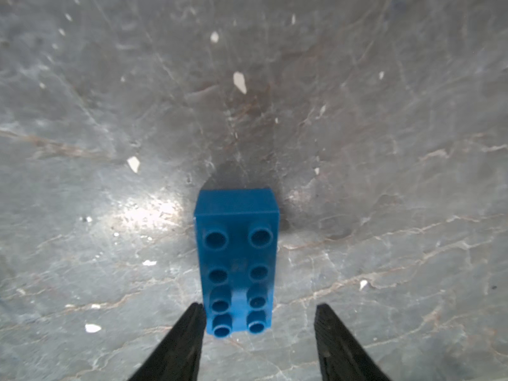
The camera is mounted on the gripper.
- Is the robot's tool lined up with the blue brick at (237, 216), allowing 20 millimetres of error?
= No.
